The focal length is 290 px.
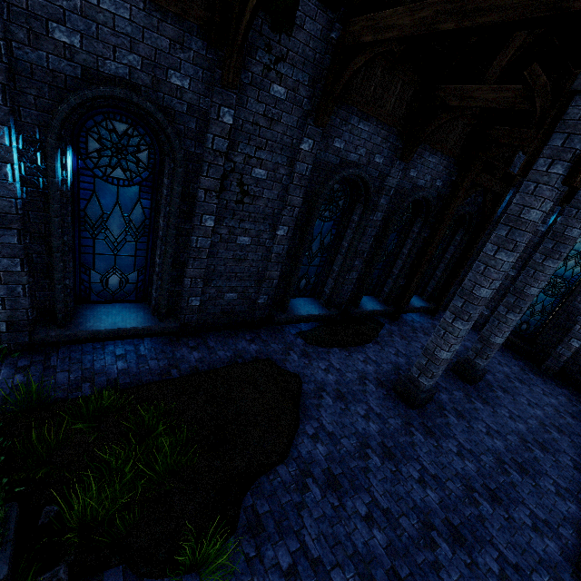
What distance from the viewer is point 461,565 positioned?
4.35 m

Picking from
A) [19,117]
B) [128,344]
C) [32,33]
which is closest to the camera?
[32,33]

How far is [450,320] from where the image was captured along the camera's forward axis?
6.45 m

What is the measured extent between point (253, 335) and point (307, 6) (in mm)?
6939

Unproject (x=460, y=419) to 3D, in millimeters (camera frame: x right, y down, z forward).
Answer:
(4301, 3269, 7340)

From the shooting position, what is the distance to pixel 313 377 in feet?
23.5

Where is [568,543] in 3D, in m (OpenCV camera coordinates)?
(4.96, 4.51, 5.18)

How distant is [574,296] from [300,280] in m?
10.3

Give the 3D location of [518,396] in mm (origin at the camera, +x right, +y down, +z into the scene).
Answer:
(7221, 3345, 9188)

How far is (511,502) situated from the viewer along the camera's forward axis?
5.59m

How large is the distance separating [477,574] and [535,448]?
4.37 metres

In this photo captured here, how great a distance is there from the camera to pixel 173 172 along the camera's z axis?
5.14m

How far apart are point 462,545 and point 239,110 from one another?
8.23m

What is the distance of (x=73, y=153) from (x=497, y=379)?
12.8 metres

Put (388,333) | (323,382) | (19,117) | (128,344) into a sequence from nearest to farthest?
(19,117) → (128,344) → (323,382) → (388,333)

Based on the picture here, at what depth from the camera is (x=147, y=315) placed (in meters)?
6.38

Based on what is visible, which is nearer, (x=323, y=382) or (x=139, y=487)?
(x=139, y=487)

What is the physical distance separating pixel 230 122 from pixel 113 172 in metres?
2.25

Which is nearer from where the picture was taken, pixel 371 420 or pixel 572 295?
pixel 371 420

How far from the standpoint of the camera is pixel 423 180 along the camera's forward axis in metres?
8.83

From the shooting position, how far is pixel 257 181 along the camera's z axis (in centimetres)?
615

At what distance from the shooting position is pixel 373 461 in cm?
551

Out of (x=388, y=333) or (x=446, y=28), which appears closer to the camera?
(x=446, y=28)
